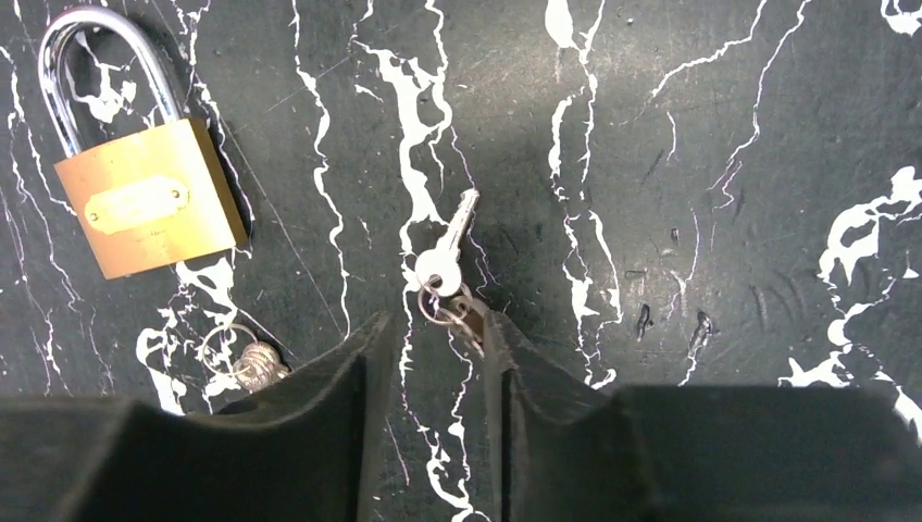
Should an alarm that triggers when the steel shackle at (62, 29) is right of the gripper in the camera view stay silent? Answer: Yes.
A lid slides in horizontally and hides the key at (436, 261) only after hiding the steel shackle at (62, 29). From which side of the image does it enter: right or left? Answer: Left.
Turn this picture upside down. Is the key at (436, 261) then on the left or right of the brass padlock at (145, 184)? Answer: Left.
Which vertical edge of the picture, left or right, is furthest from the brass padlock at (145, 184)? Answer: Right.
